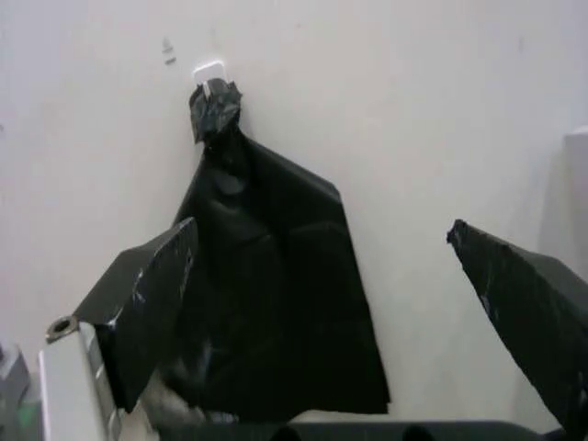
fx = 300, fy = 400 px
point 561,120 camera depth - 0.44 metres
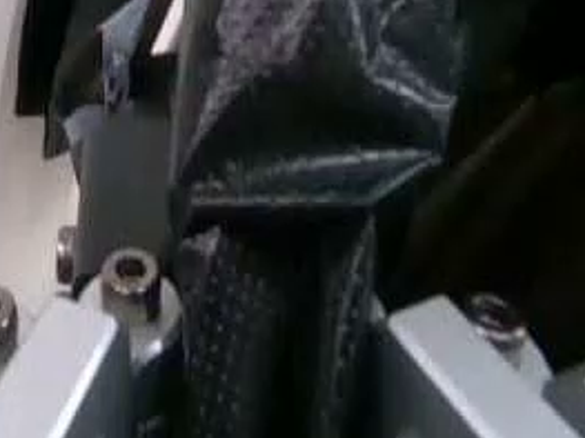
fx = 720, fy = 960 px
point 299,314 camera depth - 0.10 metres
